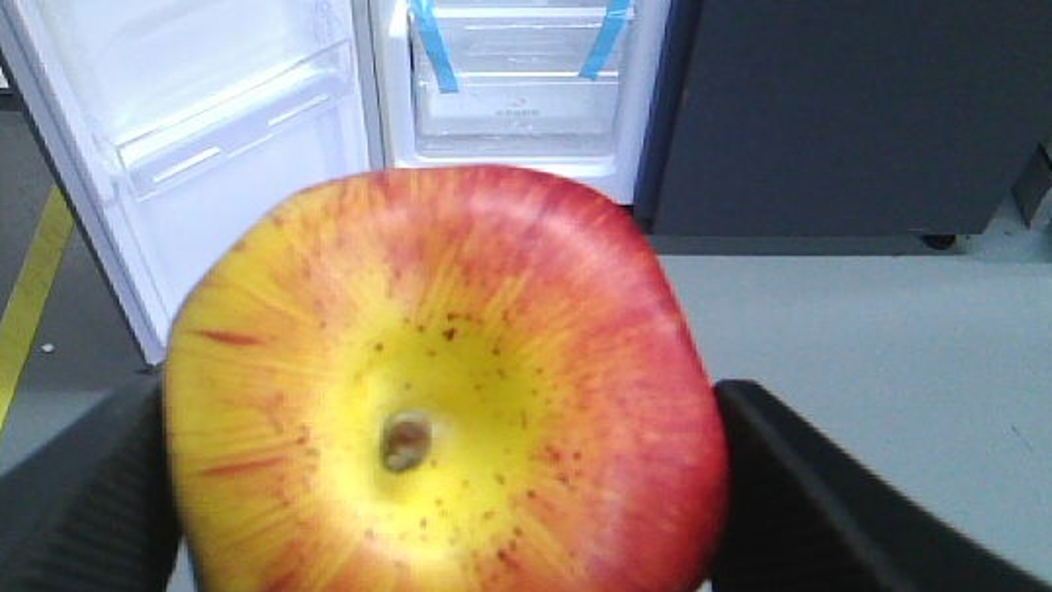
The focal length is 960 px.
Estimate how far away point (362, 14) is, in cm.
109.3
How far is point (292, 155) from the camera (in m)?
1.179
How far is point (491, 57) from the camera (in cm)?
130.6
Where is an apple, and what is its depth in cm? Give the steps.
Pixel: (446, 430)
Edge pixels: (169, 451), (719, 423)
Apparent size = √((719 - 169)² + (451 - 423)²) = 551 px
Physical size ≈ 5.8 cm
Depth = focal length · physical size / apparent size = 960 · 5.8 / 551 = 10.1 cm
